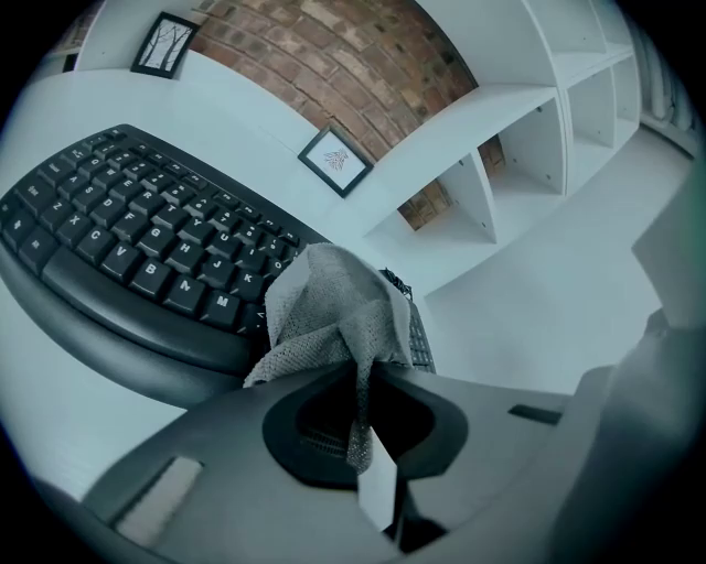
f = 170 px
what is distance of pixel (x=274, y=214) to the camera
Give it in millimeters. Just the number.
129
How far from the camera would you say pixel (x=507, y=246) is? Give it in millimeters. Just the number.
338
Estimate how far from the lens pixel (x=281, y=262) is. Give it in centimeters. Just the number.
11.1
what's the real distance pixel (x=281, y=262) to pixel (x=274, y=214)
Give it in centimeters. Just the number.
5.2
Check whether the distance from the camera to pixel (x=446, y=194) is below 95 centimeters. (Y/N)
Y
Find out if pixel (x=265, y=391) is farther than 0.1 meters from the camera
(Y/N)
N
